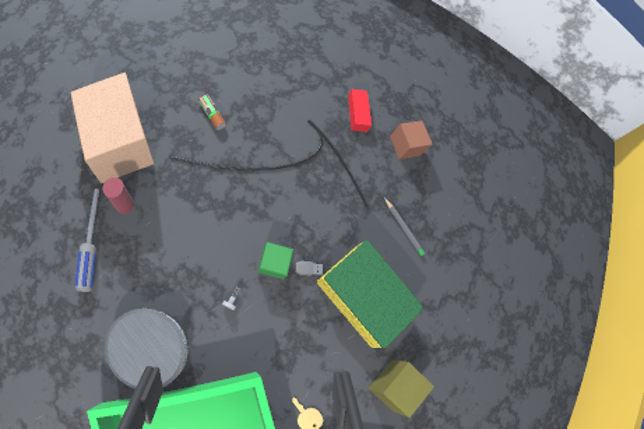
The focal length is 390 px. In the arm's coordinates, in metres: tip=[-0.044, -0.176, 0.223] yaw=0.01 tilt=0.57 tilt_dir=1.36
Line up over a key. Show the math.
Key: pixel (308, 418)
Where the gripper would land: (228, 349)
Gap right in the image ≈ 0.087 m
Gap up in the image ≈ -0.079 m
Image right, in the arm's axes = (cos(yaw), sin(yaw)) = (cos(0.01), sin(0.01)) = (1.000, 0.010)
Image up, in the arm's axes = (-sin(yaw), cos(yaw)) = (-0.010, 1.000)
Move = gap right * image right + gap up * image up = 0.087 * (1.000, 0.010) + (-0.079) * (-0.010, 1.000) = (0.088, -0.078) m
Goal = tip + move = (-0.044, -0.176) + (0.088, -0.078) = (0.044, -0.254) m
Length of the move = sqrt(0.088^2 + (-0.078)^2) = 0.118 m
Lined up before moving (within 0.02 m)? 0.118 >= 0.02, so no
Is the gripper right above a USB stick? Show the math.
USB stick: pixel (308, 268)
Where the gripper would land: (228, 349)
Gap right in the image ≈ 0.086 m
Gap up in the image ≈ 0.090 m
Image right, in the arm's axes = (cos(yaw), sin(yaw)) = (cos(0.01), sin(0.01)) = (1.000, 0.010)
Image up, in the arm's axes = (-sin(yaw), cos(yaw)) = (-0.010, 1.000)
Move = gap right * image right + gap up * image up = 0.086 * (1.000, 0.010) + 0.090 * (-0.010, 1.000) = (0.085, 0.091) m
Goal = tip + move = (-0.044, -0.176) + (0.085, 0.091) = (0.041, -0.085) m
Length of the move = sqrt(0.085^2 + 0.091^2) = 0.125 m
Lined up (within 0.02 m)? 0.125 >= 0.02, so no
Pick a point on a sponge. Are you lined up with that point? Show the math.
Sponge: pixel (370, 295)
Where the gripper would land: (228, 349)
Gap right in the image ≈ 0.150 m
Gap up in the image ≈ 0.058 m
Image right, in the arm's axes = (cos(yaw), sin(yaw)) = (cos(0.01), sin(0.01)) = (1.000, 0.010)
Image up, in the arm's axes = (-sin(yaw), cos(yaw)) = (-0.010, 1.000)
Move = gap right * image right + gap up * image up = 0.150 * (1.000, 0.010) + 0.058 * (-0.010, 1.000) = (0.149, 0.060) m
Goal = tip + move = (-0.044, -0.176) + (0.149, 0.060) = (0.105, -0.116) m
Length of the move = sqrt(0.149^2 + 0.060^2) = 0.161 m
Lined up (within 0.02 m)? 0.161 >= 0.02, so no
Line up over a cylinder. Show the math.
Cylinder: pixel (118, 194)
Where the gripper would land: (228, 349)
Gap right in the image ≈ -0.122 m
Gap up in the image ≈ 0.151 m
Image right, in the arm's axes = (cos(yaw), sin(yaw)) = (cos(0.01), sin(0.01)) = (1.000, 0.010)
Image up, in the arm's axes = (-sin(yaw), cos(yaw)) = (-0.010, 1.000)
Move = gap right * image right + gap up * image up = -0.122 * (1.000, 0.010) + 0.151 * (-0.010, 1.000) = (-0.124, 0.150) m
Goal = tip + move = (-0.044, -0.176) + (-0.124, 0.150) = (-0.168, -0.026) m
Length of the move = sqrt((-0.124)^2 + 0.150^2) = 0.195 m
Lined up before moving (within 0.02 m)? 0.195 >= 0.02, so no
